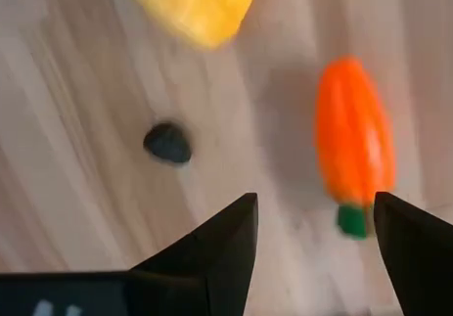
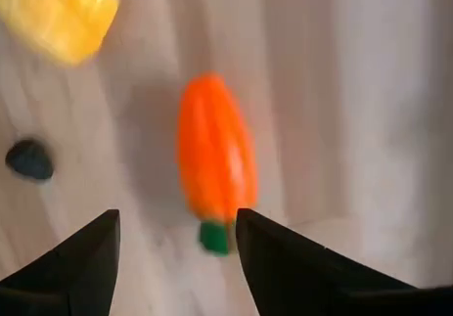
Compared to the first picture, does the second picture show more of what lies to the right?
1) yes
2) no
1

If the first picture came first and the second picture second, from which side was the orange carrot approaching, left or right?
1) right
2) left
1

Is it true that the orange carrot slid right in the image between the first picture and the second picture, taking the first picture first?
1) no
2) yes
1

